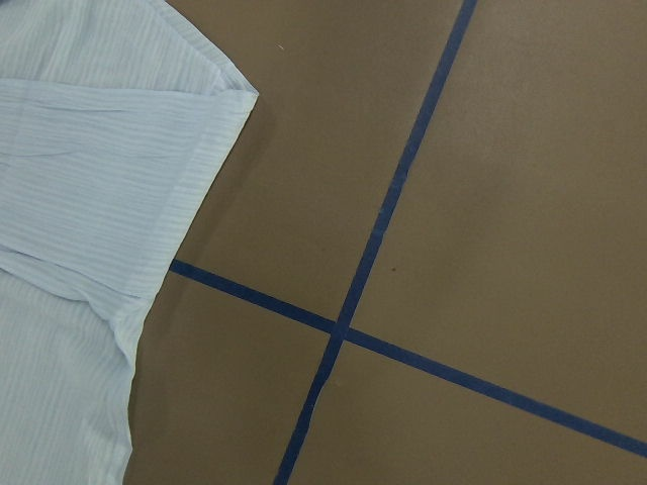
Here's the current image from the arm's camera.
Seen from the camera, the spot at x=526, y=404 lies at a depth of 338 mm.
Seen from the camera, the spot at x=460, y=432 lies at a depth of 339 mm.
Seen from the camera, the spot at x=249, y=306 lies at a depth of 349 mm.
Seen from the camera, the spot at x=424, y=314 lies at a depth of 344 mm.
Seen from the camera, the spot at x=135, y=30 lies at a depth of 364 mm.
